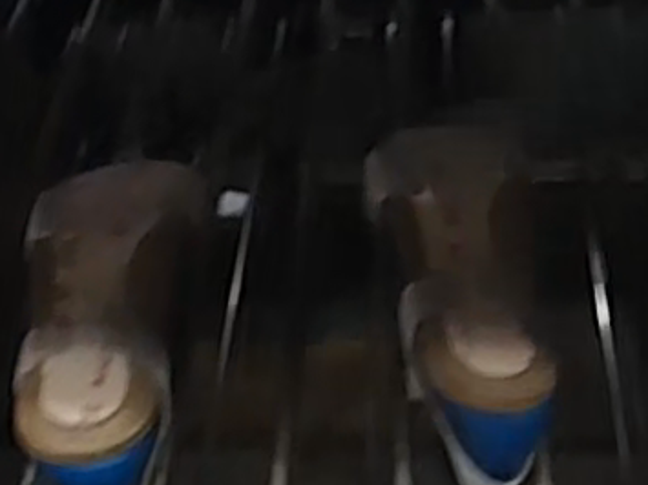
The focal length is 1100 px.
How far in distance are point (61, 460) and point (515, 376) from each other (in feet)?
0.690

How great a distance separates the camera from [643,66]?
88.2 centimetres

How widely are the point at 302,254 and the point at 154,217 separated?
46.2 centimetres

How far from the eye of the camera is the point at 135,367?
21.57 inches

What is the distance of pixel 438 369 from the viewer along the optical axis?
1.740 ft

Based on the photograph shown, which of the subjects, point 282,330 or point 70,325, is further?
point 282,330

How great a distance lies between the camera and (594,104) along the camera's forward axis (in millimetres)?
876

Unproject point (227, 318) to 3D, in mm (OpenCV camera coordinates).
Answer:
(-87, 67, 993)

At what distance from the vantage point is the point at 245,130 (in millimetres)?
1114

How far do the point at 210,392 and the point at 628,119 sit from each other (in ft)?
1.338

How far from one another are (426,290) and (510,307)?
43mm

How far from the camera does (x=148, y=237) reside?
0.614 metres

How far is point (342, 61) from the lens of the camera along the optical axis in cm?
107.8

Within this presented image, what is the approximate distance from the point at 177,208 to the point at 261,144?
48.1cm

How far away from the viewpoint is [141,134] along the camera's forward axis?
41.09 inches

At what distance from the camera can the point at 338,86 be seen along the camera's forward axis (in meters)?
1.087

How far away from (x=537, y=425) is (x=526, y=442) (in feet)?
0.034

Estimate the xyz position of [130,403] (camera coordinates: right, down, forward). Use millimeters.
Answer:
(-92, 76, 528)

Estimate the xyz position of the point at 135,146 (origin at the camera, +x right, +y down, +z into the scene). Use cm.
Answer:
(-17.8, -9.1, 103.9)
